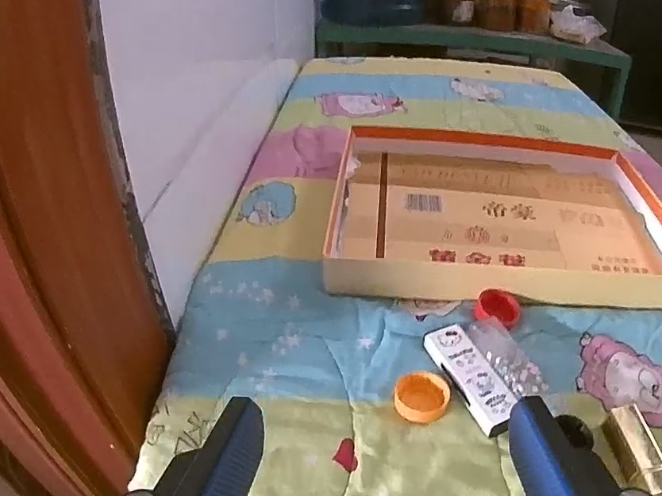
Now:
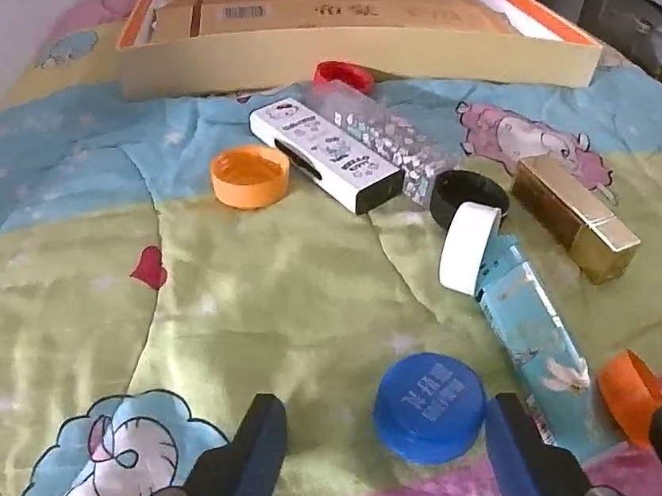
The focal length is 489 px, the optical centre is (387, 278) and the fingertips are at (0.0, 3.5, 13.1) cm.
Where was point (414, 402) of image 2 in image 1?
out of view
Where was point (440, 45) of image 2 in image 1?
[576, 282]
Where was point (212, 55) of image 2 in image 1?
[398, 275]
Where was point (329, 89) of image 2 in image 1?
[486, 324]
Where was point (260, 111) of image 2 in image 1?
[433, 335]
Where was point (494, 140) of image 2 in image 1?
[602, 374]
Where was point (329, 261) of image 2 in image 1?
[464, 474]
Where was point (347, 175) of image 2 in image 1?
[488, 410]
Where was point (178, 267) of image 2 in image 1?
[365, 459]
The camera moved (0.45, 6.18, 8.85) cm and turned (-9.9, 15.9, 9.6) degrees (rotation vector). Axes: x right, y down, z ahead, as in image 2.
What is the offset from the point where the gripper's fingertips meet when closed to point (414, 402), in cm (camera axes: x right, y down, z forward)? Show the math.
In image 1: out of view, so can't triangulate
Depth by eye: about 11.9 cm
Right of the camera = (x - centre x) * depth / focal length = (414 - 387) * 11.9 / 489 = 0.7 cm
Down from the camera = (y - centre y) * depth / focal length = (402 - 278) * 11.9 / 489 = 3.0 cm
From the fingertips = (right, down, depth) - fingertips = (0.7, 3.0, 11.9) - (0.0, 3.5, 13.1) = (0.7, -0.5, -1.2) cm
Between the fingers? yes
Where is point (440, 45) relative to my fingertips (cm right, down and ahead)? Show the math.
In image 1: (576, 282)
Lens distortion: too large to triangulate
Depth by eye: about 25.0 cm
Right of the camera: about 3.0 cm
Down from the camera: about -13.0 cm
From the fingertips = (right, down, depth) - fingertips = (3.0, -13.0, 25.0) - (0.0, 3.5, 13.1) = (3.0, -16.5, 11.9) cm
Between the fingers? no
